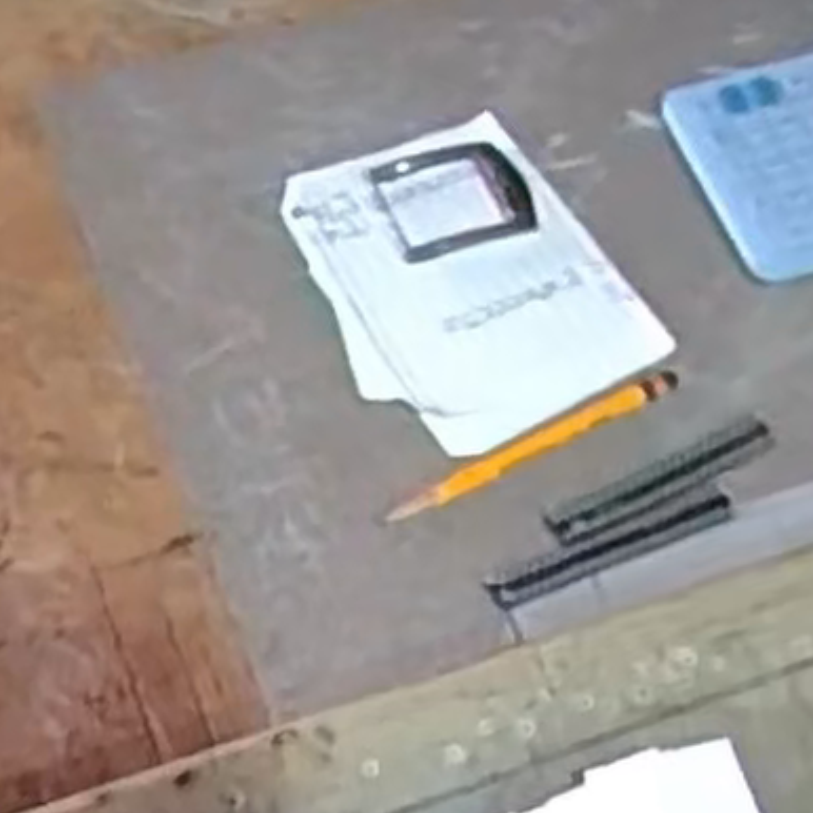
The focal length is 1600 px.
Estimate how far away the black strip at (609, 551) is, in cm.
53.2
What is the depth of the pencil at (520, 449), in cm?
55.1
